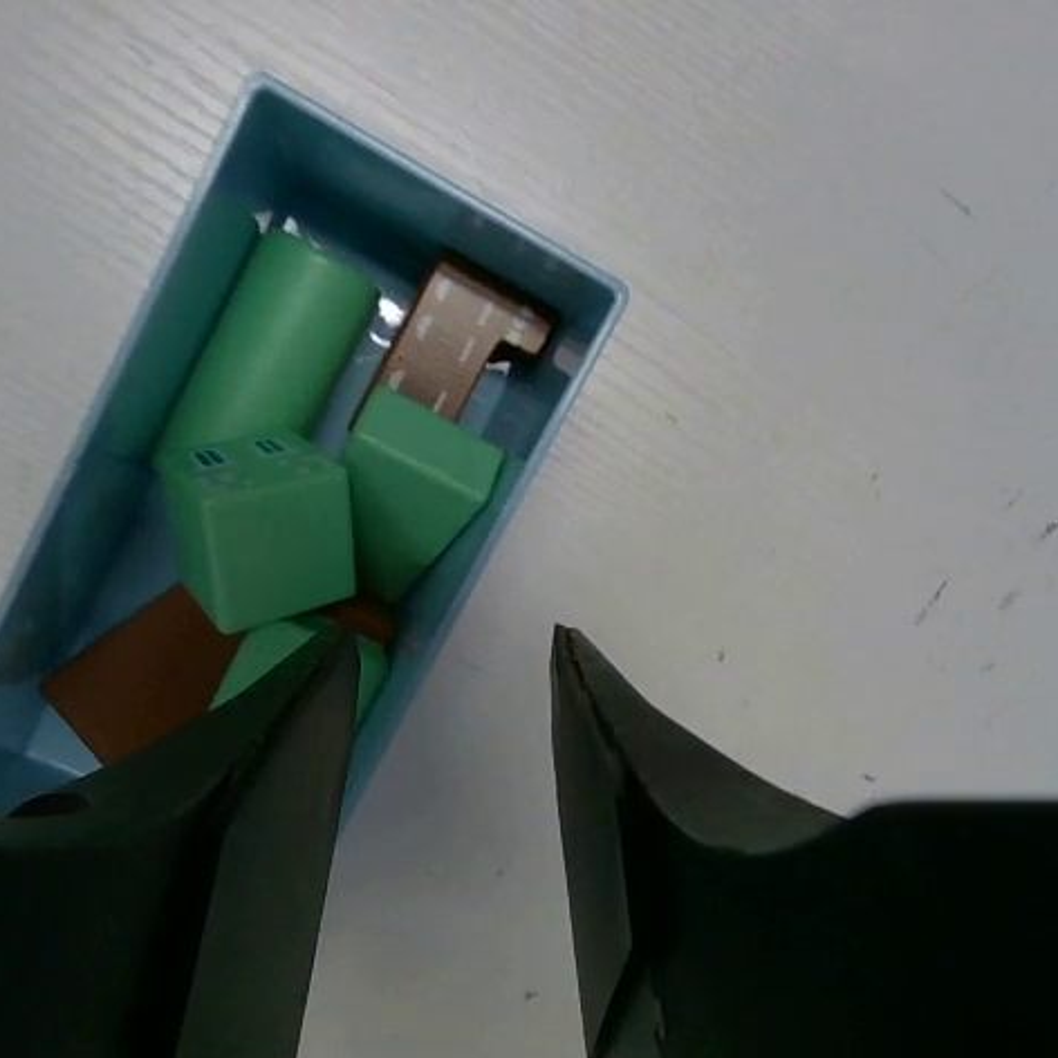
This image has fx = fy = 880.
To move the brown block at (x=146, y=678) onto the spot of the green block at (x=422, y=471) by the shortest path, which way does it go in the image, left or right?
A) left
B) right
B) right
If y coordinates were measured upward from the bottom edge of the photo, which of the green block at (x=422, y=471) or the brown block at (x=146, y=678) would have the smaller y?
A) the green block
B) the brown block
B) the brown block
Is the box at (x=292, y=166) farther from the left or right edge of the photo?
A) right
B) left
A) right
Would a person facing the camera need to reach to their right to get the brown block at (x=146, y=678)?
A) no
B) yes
B) yes
